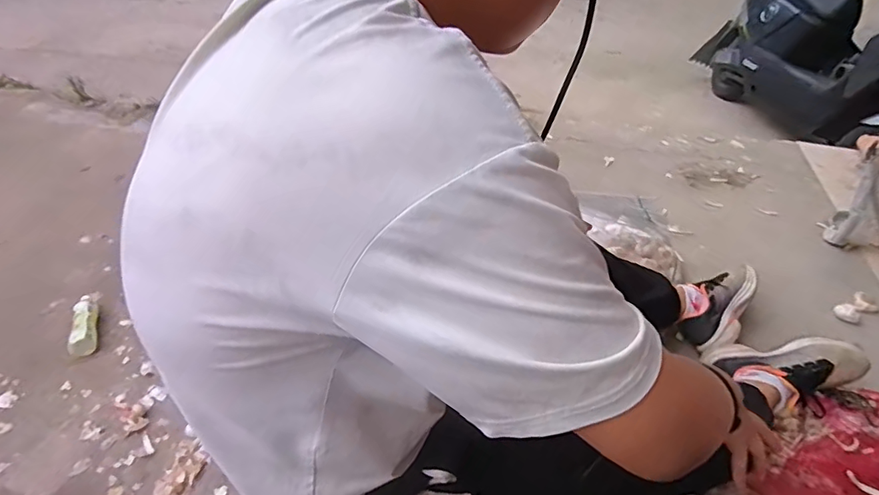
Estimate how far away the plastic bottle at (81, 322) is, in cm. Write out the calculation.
Edges: (84, 295), (83, 357)
True size ≈ 19.0 cm
Size in the image = √((84 - 83)² + (357 - 295)²) = 62 px
Focal length ≈ 480 px
Depth = focal length × true size / size in the image = 480 × 19.0 / 62 = 147.1 cm
